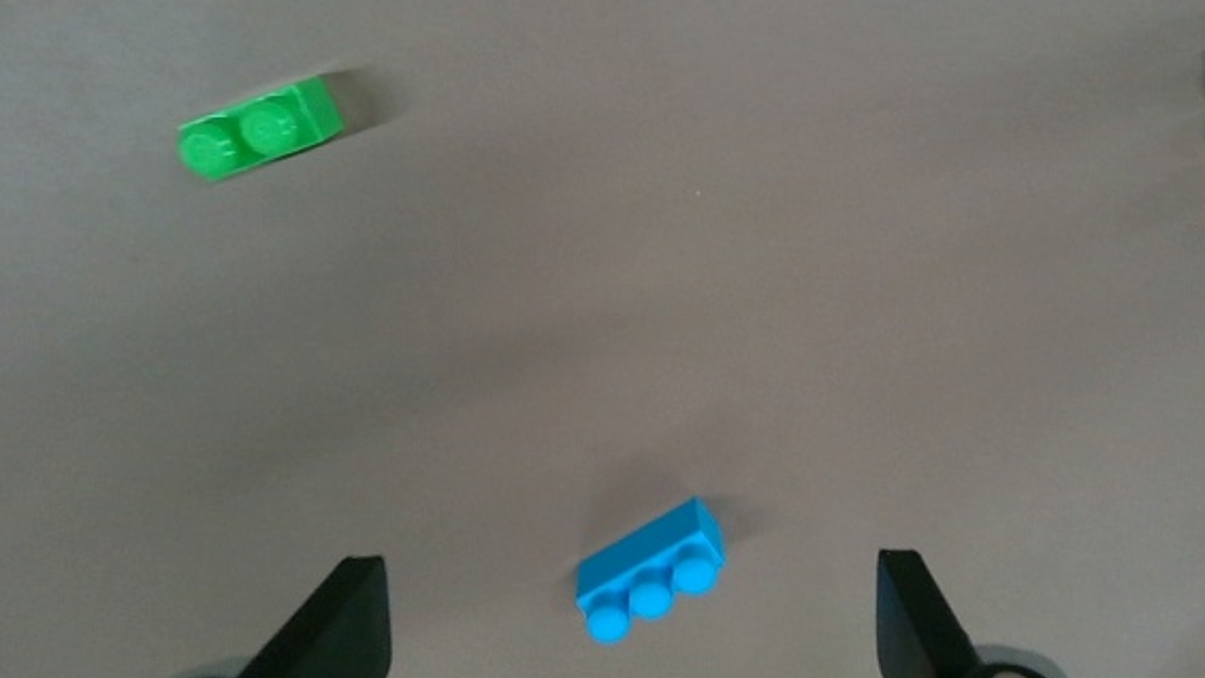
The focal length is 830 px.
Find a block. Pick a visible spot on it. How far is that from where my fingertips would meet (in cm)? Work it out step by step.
Where the fingertips would meet: pixel (637, 568), depth ≈ 16.4 cm
Block: pixel (666, 557), depth ≈ 51.2 cm
Ahead = object depth − fingertip depth = 51.2 − 16.4 = 34.8 cm
Right of the fingertips ≈ -0.4 cm
Down from the fingertips ≈ 12.5 cm
Distance = √(ahead² + right² + down²) = √(34.8² + (-0.4)² + 12.5²) = 37.0 cm
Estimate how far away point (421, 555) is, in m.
0.541
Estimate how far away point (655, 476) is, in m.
0.537
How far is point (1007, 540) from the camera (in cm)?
58.1
